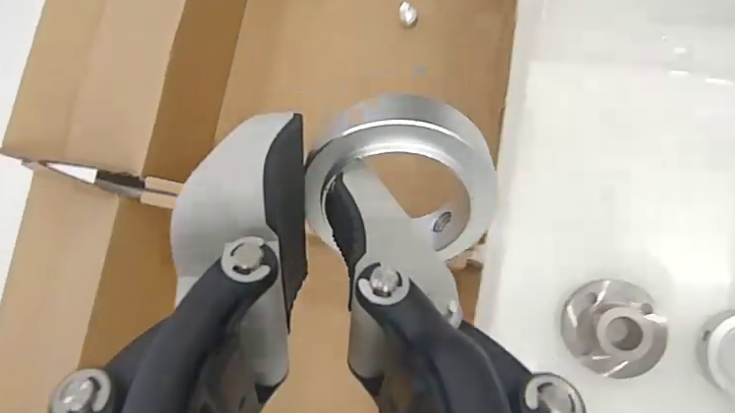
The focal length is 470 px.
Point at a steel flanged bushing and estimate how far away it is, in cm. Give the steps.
Location: (613, 329)
Edge pixels: (561, 328), (666, 328)
Apparent span = 666 - 561 = 105 px
Actual span ≈ 5.7 cm
Distance from the camera = focal length × actual span / apparent span = 470 × 5.7 / 105 = 25.5 cm
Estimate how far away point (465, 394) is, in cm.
7.0
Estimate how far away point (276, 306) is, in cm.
9.2
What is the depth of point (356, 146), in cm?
11.6
